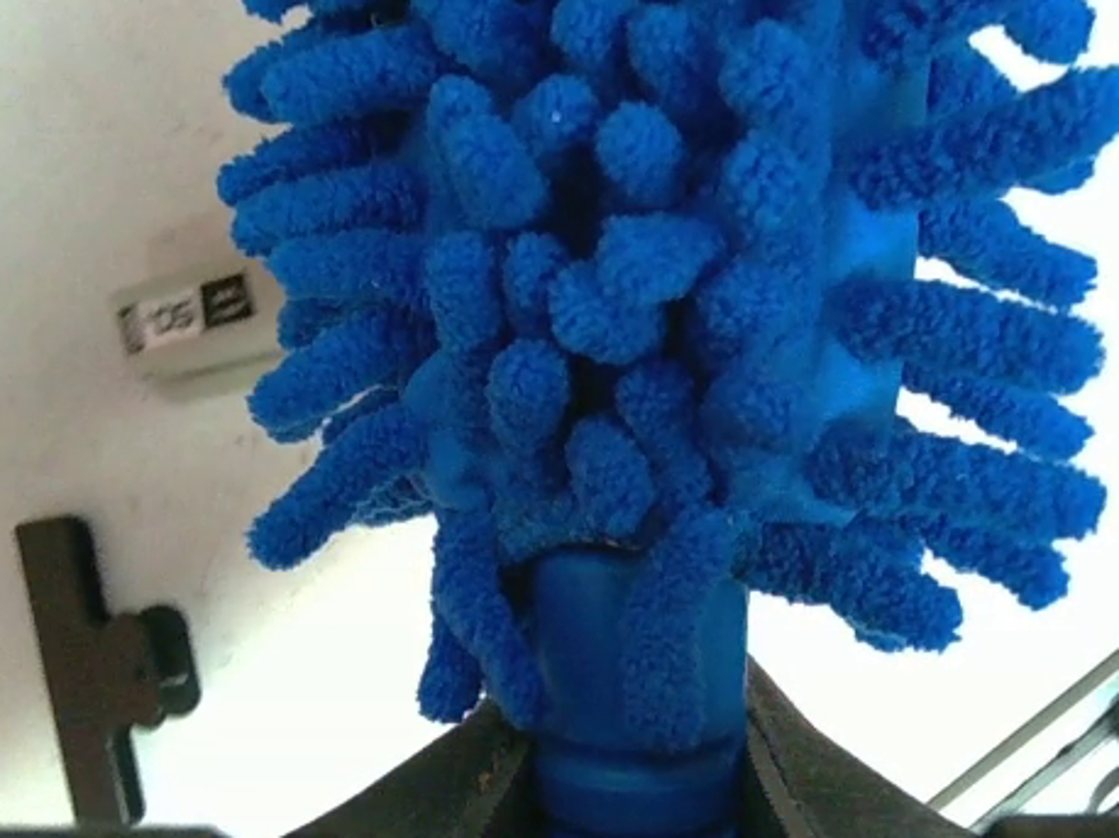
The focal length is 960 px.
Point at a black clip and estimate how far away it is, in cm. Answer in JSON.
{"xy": [118, 673], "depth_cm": 28.5}
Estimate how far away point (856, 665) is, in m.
0.333
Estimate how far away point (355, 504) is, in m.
0.103
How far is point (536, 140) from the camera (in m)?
0.087
